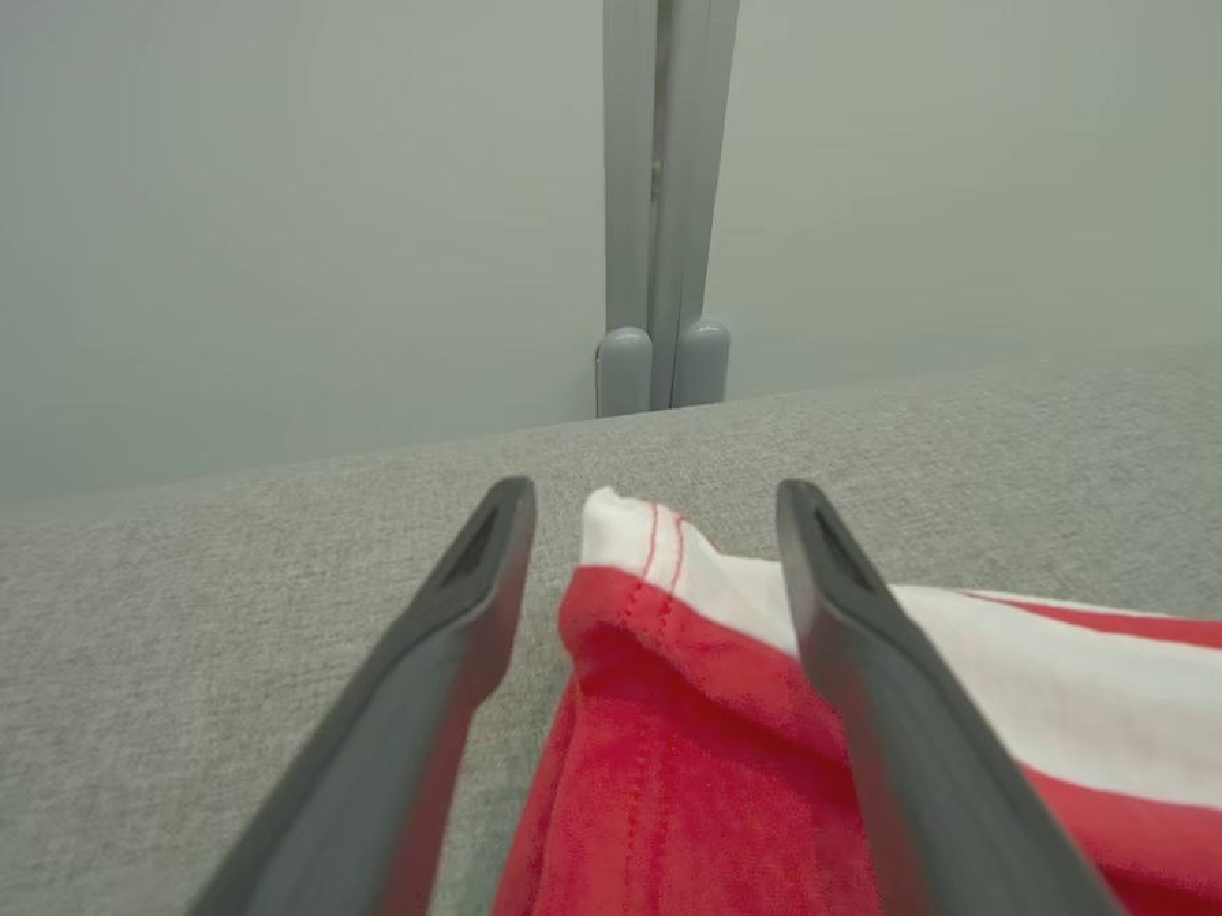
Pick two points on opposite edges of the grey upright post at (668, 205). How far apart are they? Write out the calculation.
Actual span ≈ 7.4 cm
Endpoints: (604, 204), (713, 207)
Apparent span = √((713 − 604)² + (207 − 204)²) = 109 px
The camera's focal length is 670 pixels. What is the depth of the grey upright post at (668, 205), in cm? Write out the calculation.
Distance from the camera = focal length × actual span / apparent span = 670 × 7.4 / 109 = 45.5 cm
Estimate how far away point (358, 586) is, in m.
0.15
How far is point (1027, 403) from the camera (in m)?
0.23
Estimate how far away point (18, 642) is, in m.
0.14
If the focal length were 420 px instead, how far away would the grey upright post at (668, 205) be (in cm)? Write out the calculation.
Distance from the camera = focal length × actual span / apparent span = 420 × 7.4 / 109 = 28.5 cm
